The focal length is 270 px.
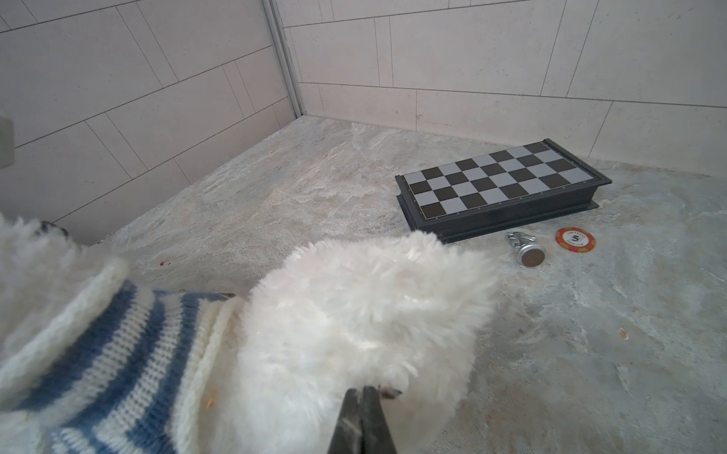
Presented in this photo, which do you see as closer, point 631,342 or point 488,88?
point 631,342

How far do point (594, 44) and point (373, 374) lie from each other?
0.548 m

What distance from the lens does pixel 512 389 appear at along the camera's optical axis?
0.238 metres

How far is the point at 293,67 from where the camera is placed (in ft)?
2.639

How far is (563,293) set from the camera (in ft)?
0.979

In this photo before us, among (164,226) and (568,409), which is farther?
(164,226)

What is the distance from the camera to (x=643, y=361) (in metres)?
0.241

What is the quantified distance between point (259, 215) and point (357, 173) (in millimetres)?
202

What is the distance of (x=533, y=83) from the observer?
0.487 metres

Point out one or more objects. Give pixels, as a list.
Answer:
- paw [359, 316]

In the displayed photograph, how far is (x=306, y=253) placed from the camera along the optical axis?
0.472 ft

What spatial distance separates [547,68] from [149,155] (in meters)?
0.803

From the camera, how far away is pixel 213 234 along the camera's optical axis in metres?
0.476

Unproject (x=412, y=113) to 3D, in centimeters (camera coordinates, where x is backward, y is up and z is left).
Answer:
(-65.5, 24.4, -11.2)

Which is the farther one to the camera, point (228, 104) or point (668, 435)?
point (228, 104)

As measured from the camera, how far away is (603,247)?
1.096ft

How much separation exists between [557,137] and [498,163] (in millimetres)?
170

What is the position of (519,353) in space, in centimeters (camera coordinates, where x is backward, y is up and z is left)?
(-25.9, -11.7, -15.2)
